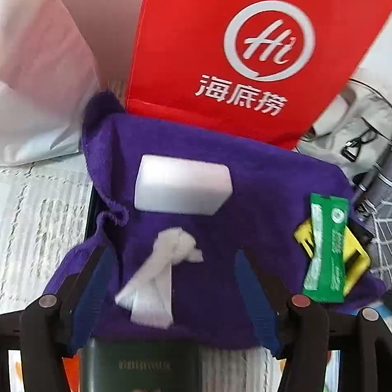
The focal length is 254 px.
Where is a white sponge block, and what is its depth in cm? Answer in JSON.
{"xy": [182, 189], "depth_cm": 21.2}
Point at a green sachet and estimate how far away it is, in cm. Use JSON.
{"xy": [326, 250], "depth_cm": 24.3}
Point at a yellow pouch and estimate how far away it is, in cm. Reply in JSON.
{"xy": [357, 263], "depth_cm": 23.8}
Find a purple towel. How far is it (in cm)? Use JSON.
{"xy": [277, 189], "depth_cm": 30.1}
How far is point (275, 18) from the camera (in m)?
0.16
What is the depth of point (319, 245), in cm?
24.6
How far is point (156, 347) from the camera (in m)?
0.13
